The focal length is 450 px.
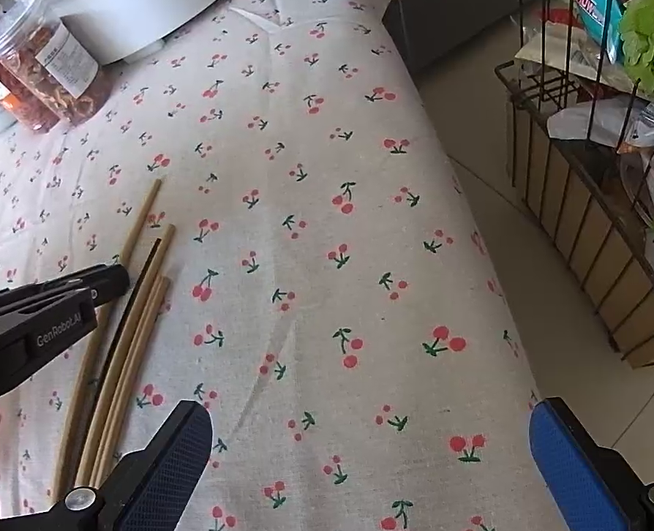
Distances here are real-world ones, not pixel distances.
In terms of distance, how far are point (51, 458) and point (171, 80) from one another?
0.925 feet

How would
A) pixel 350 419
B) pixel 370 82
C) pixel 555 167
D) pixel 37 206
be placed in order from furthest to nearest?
pixel 555 167, pixel 37 206, pixel 370 82, pixel 350 419

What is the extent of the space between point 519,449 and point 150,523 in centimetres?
13.9

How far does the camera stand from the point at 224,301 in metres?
0.224

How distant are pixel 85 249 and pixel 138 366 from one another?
0.342ft

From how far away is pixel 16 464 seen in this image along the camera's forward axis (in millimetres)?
222

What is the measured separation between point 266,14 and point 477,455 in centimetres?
34.2

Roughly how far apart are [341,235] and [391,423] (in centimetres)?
9.3

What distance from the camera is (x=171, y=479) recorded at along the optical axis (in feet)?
0.285

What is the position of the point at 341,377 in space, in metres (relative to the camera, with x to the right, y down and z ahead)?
(0.006, 0.047, 0.188)

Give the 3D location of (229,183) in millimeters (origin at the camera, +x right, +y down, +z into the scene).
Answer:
(-57, -47, 257)

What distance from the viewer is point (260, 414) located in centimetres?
19.3

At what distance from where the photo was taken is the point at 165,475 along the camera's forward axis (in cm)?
8.5

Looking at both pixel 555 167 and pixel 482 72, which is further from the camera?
pixel 482 72

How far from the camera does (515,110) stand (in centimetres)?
37.5

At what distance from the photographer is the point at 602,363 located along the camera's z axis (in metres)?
0.426

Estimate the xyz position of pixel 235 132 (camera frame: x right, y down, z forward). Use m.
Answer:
(-0.059, -0.084, 0.273)

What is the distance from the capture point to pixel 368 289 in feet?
0.660

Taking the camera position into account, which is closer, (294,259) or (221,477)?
(221,477)

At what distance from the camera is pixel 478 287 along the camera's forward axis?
191 mm

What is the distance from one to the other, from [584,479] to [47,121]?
45.8cm

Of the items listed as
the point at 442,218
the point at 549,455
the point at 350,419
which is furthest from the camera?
the point at 442,218

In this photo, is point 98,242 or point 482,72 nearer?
point 98,242
